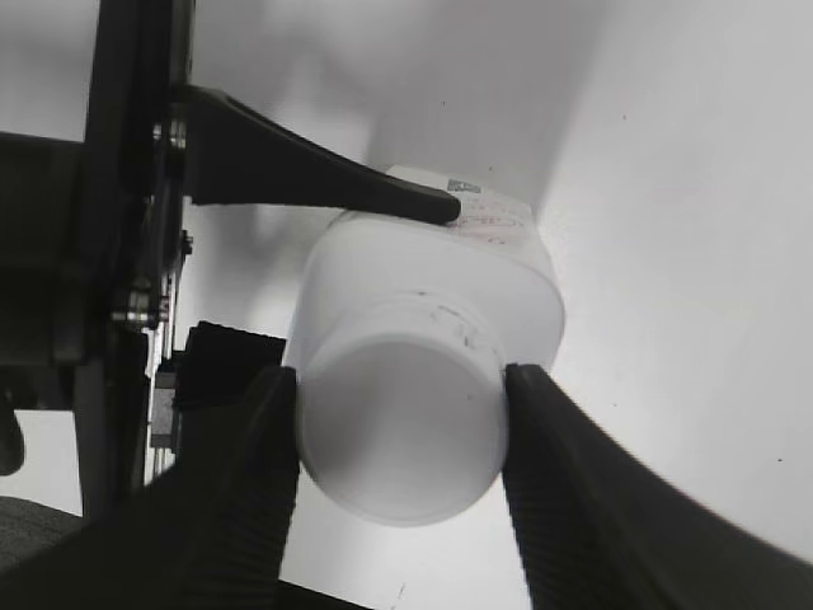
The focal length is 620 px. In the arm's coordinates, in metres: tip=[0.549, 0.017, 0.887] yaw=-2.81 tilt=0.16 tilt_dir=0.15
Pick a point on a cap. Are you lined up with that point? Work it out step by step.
Cap: pixel (400, 427)
Spot straight below the gripper: (403, 412)
Gap right in the picture ≈ 0.002 m
Gap up in the picture ≈ 0.008 m (measured in the arm's xy plane; from this camera angle, the point appears below the landing spot)
Picture right, in the arm's axes = (cos(yaw), sin(yaw)) = (cos(-2.81), sin(-2.81)) = (-0.946, -0.326)
Picture up, in the arm's axes = (-sin(yaw), cos(yaw)) = (0.326, -0.946)
Move = gap right × picture right + gap up × picture up = 0.002 × (-0.946, -0.326) + 0.008 × (0.326, -0.946) = (0.001, -0.008) m
New position = tip + move = (0.549, 0.017) + (0.001, -0.008) = (0.550, 0.009) m
Length of the move = √(0.001² + (-0.008)²) = 0.008 m
Lined up (within 0.02 m)? 0.008 < 0.02, so yes
